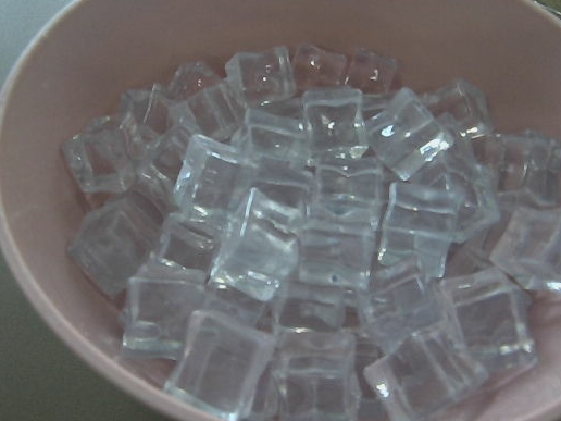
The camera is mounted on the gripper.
Looking from the camera, how much further away is the surface at (378, 17) than the surface at (35, 234)? Answer in meters. Digits only.
0.088
What's the camera's distance to the surface at (532, 240)? Answer in meters. Digits only.
0.167
Can you estimate how far the surface at (378, 17) is from the surface at (110, 136)? Answer in meters. Digits only.
0.128
Does the camera see the surface at (306, 306) at a greater distance than the surface at (213, 61)? (Y/N)
N
